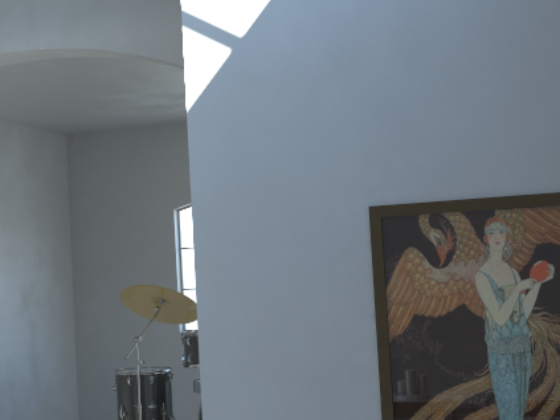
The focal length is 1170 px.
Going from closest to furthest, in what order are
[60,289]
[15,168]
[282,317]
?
1. [282,317]
2. [15,168]
3. [60,289]

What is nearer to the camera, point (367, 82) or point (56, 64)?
point (367, 82)

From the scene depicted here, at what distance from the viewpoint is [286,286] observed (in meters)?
4.25

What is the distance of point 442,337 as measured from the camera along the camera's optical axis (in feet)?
13.4

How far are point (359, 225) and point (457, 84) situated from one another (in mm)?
594

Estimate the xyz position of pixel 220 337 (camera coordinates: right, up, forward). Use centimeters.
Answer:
(-22, -47, 431)

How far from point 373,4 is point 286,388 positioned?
1.40 meters

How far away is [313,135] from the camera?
13.9 feet

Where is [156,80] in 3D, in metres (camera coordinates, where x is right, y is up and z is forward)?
(-0.94, 0.99, 8.96)

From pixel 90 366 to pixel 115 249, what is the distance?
1180 mm

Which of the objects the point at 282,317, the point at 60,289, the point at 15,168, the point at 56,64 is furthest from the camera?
the point at 60,289

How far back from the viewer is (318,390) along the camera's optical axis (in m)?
4.20

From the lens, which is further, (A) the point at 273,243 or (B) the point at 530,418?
(A) the point at 273,243

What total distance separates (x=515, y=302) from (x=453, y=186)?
445mm

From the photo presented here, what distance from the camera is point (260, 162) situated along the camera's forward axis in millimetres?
4297

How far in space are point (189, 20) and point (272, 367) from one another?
4.36 ft

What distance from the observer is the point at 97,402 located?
11.4 metres

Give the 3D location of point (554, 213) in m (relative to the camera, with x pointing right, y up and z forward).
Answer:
(0.91, -0.01, 3.99)

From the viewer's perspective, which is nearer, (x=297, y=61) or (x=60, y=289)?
(x=297, y=61)

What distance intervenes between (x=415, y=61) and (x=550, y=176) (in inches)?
24.0

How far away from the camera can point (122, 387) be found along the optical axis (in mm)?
8873

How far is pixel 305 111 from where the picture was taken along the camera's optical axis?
4257mm

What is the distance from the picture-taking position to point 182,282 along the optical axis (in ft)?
37.2
